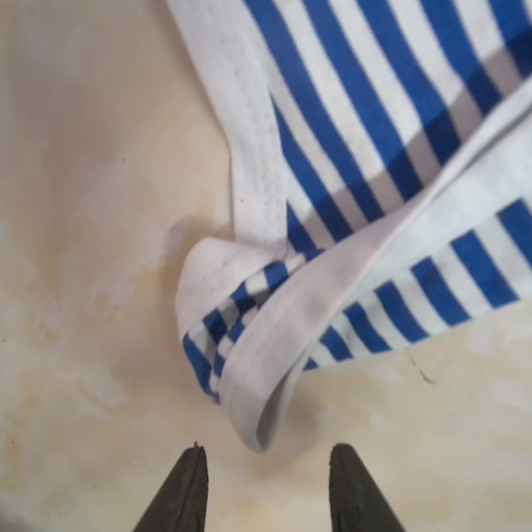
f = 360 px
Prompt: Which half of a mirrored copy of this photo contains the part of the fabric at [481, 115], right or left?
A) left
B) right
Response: A

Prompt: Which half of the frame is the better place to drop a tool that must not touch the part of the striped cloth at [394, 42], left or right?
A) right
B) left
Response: B

